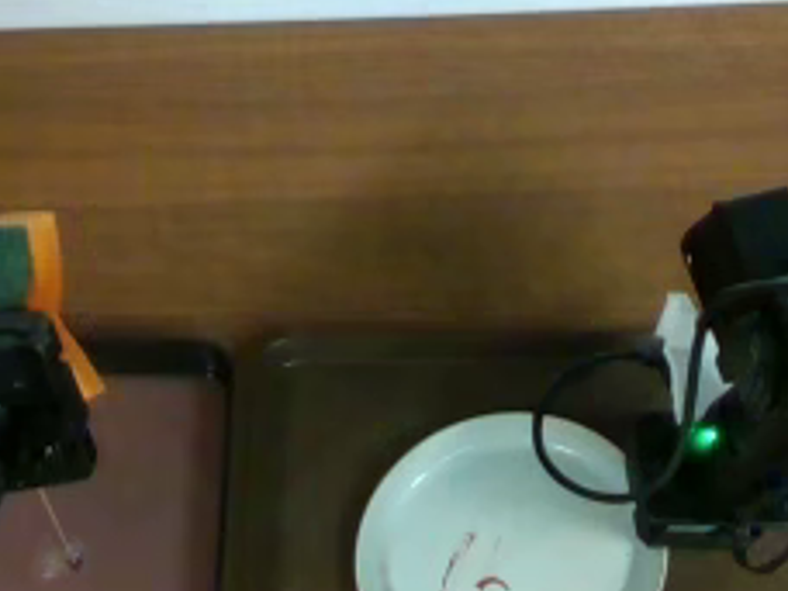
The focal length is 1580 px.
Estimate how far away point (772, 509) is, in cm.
83.8
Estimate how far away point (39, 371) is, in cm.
62.2
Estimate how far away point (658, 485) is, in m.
0.823
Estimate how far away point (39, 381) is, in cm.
62.5
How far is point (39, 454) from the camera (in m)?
0.643
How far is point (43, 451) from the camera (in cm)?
64.2
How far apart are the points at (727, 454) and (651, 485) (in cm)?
4.9
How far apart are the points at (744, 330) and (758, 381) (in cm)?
2.3
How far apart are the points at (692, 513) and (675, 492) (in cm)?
1.4
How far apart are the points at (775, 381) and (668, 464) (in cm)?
15.1
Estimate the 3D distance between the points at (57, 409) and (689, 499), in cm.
34.7
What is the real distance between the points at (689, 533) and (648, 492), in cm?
3.2
